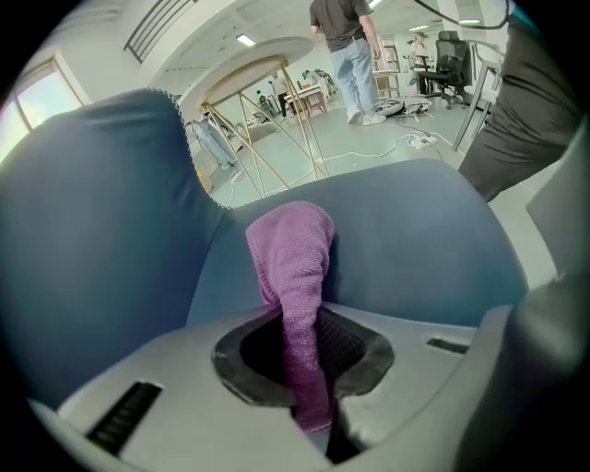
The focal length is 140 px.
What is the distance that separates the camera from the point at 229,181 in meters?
1.607

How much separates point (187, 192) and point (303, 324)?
0.773 feet

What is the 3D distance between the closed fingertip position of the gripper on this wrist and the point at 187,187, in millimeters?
229

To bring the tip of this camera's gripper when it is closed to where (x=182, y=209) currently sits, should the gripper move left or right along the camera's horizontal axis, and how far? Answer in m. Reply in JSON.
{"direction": "left", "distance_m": 0.178}

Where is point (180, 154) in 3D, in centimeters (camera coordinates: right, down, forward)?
(-17.4, -12.0, 15.6)

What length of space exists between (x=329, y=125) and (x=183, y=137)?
1.771m

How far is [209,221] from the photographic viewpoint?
21.8 centimetres

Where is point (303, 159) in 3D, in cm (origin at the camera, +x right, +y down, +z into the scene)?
(6.4, -64.0, 111.7)

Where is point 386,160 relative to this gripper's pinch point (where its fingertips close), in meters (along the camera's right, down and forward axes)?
(0.562, -0.517, 0.622)

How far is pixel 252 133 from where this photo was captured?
3.246 m

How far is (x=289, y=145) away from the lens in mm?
1471

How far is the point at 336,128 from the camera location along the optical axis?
1270mm

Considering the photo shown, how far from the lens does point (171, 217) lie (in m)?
0.159

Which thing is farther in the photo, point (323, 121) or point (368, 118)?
point (323, 121)

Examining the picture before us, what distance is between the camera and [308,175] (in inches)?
37.68

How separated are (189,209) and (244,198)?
104.1 centimetres

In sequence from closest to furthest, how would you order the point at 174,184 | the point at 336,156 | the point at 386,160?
the point at 174,184, the point at 386,160, the point at 336,156

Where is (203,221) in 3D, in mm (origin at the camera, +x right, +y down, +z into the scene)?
(-155, -21, 207)

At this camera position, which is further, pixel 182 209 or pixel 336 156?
pixel 336 156

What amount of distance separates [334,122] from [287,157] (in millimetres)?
838

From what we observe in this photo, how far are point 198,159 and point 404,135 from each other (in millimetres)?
3029

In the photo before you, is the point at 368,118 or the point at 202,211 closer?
the point at 202,211

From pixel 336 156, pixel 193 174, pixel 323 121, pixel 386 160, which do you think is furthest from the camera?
pixel 323 121

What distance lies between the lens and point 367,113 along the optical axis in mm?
1091

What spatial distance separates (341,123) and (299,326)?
74.92 inches

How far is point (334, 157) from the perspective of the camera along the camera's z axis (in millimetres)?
966
